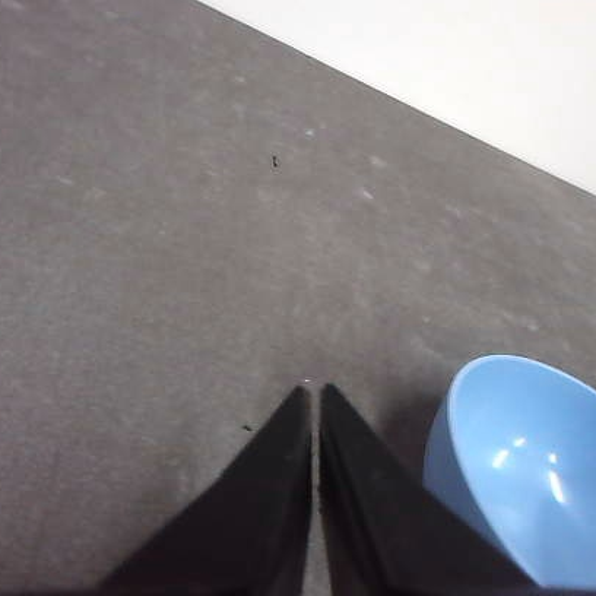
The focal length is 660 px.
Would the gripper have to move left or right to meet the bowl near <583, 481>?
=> Right, judging by the image.
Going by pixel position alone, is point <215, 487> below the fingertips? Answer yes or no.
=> Yes.
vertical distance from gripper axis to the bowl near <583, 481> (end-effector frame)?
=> Moving 13.9 centimetres down aligns it.
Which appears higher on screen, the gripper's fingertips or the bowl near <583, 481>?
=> In the shot, the gripper's fingertips appear higher than the bowl near <583, 481>.
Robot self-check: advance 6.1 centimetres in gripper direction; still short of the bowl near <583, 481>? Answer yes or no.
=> Yes.
